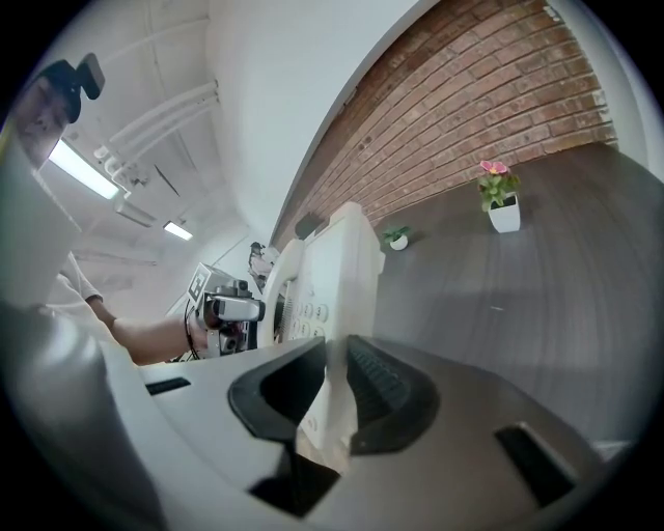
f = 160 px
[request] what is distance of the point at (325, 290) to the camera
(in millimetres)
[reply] It's about 129 millimetres away.
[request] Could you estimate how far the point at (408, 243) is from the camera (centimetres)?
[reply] I'd say 54.4 centimetres.
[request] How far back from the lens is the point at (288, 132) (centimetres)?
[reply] Its depth is about 85.7 centimetres.
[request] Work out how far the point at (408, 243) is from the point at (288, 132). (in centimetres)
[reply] Estimated: 104.4 centimetres.
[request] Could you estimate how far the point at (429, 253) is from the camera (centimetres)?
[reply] About 41.4 centimetres from the camera.
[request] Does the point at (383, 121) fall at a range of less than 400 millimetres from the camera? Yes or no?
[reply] no
